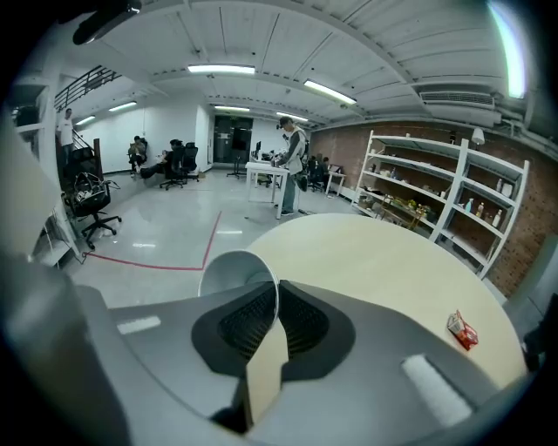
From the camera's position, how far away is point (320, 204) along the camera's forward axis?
318.4 cm

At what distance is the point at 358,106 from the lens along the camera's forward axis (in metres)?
2.823

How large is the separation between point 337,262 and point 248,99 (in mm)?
5603

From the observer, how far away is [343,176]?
397.9 cm

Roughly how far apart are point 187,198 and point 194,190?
1.827ft

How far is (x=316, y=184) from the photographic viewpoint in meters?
4.768

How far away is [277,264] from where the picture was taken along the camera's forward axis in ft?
0.818

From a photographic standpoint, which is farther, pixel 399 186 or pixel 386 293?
pixel 399 186

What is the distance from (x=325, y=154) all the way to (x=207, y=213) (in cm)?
516.8

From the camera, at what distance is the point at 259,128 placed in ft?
16.887

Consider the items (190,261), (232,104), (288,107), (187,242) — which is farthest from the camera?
(288,107)

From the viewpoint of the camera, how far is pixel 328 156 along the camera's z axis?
498.3cm

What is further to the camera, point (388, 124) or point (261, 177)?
point (261, 177)

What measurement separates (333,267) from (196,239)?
1.507 metres

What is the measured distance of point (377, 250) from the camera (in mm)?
331

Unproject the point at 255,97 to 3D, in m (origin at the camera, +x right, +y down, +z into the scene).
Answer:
(-0.868, -4.071, 3.525)

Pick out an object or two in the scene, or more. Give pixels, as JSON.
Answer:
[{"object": "red packet", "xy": [461, 329]}, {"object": "cup", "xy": [236, 271]}]

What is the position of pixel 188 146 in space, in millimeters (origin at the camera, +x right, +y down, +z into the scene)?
(-2676, -2066, 3114)
